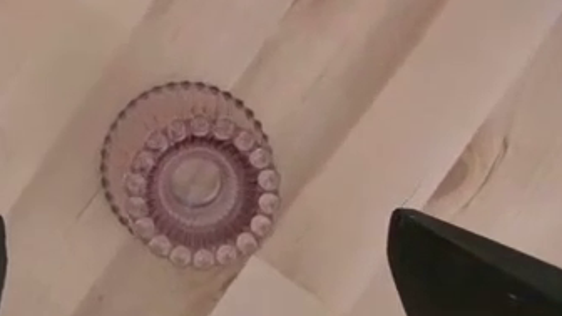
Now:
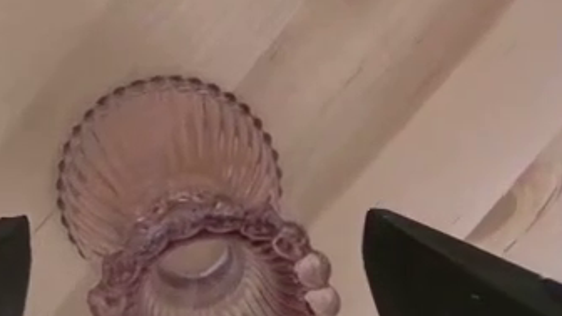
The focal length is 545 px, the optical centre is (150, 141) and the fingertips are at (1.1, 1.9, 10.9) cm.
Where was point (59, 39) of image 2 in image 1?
[98, 60]
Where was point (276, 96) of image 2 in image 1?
[263, 92]
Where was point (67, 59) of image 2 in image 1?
[104, 74]
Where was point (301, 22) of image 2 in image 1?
[278, 36]
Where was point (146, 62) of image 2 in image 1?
[162, 72]
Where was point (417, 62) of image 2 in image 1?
[371, 60]
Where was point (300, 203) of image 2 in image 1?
[288, 174]
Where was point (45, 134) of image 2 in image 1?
[90, 130]
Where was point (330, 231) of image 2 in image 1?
[315, 197]
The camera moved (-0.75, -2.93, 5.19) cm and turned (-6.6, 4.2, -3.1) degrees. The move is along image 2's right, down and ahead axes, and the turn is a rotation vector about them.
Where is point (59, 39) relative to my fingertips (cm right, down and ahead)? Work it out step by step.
Same point in image 1: (98, 60)
Lens distortion: small
With the camera's turn undone = (98, 60) rotated by (6.6, -4.2, 3.1) degrees = (62, -11)
Shift in y = -11 − 39 = -50 px
Pixels from centre = -11 − 141 = -152 px
Depth = (focal length × move down − pixels from centre × move ahead) / shift = (545 × (-2.93) − (-152) × 5.19) / (-50) = (-1596.85 − (-788.88)) / (-50) = -807.97 / (-50) = 16.2 cm
Right of the camera = (x − centre x) × depth / focal length = (59 − 150) × 16.2 / 545 = -2.7 cm
Down from the camera = (y − centre y) × depth / focal length = (39 − 141) × 16.2 / 545 = -3.0 cm
Offset = (right, down, depth) − fingertips = (-2.7, -3.0, 16.2) − (1.1, 1.9, 10.9) = (-3.8, -4.9, 5.3) cm
Between the fingers? no
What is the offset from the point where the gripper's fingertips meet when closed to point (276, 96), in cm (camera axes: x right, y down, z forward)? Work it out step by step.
Same point in image 1: (263, 92)
Lens distortion: small
With the camera's turn undone = (263, 92) rotated by (6.6, -4.2, 3.1) degrees = (228, 34)
Shift in y = 34 − 96 = -62 px
Pixels from centre = 34 − 141 = -107 px
Depth = (focal length × move down − pixels from centre × move ahead) / shift = (545 × (-2.93) − (-107) × 5.19) / (-62) = (-1596.85 − (-555.33)) / (-62) = -1041.52 / (-62) = 16.8 cm
Right of the camera = (x − centre x) × depth / focal length = (276 − 150) × 16.8 / 545 = 3.9 cm
Down from the camera = (y − centre y) × depth / focal length = (96 − 141) × 16.8 / 545 = -1.4 cm
Offset = (right, down, depth) − fingertips = (3.9, -1.4, 16.8) − (1.1, 1.9, 10.9) = (2.8, -3.3, 5.9) cm
Between the fingers? no
